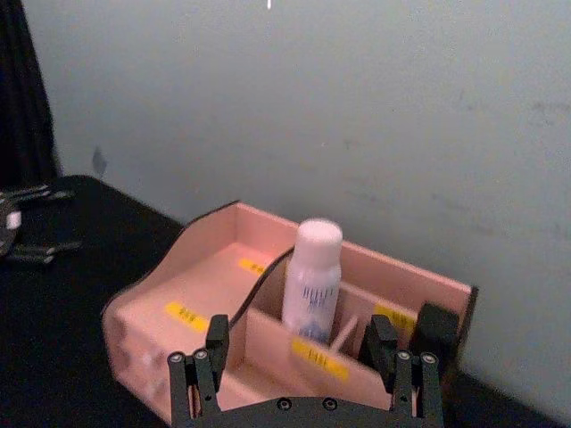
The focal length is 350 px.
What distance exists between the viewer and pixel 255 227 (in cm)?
42.5

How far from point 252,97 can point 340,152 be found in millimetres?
149

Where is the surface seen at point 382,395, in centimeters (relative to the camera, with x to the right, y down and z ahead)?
(7.1, 13.0, 25.0)

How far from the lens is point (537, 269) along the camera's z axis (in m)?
0.33

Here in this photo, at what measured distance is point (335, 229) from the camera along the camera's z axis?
27.0 centimetres

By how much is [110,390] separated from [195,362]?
27.5cm

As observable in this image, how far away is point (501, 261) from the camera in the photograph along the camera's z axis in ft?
1.14

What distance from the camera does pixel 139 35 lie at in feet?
1.89

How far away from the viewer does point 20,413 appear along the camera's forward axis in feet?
1.03

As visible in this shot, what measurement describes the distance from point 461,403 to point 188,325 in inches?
11.09

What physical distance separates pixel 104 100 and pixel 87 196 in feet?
0.67

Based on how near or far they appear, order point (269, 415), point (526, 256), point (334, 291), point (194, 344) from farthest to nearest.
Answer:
point (526, 256)
point (194, 344)
point (334, 291)
point (269, 415)

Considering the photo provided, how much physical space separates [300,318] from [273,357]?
5.1 cm

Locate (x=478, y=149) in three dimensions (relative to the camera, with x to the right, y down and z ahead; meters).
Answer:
(0.185, -0.061, 0.329)

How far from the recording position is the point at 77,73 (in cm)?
73.6

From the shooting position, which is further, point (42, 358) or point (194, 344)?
point (42, 358)

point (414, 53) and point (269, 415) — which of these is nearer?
point (269, 415)

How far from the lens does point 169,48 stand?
542mm

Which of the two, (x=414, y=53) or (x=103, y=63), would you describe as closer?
(x=414, y=53)

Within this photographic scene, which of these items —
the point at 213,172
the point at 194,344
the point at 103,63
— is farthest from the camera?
the point at 103,63

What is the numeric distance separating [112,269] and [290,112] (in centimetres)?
34.2

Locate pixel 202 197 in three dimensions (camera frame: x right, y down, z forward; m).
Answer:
(-0.139, -0.029, 0.608)

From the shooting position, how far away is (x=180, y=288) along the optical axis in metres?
0.36
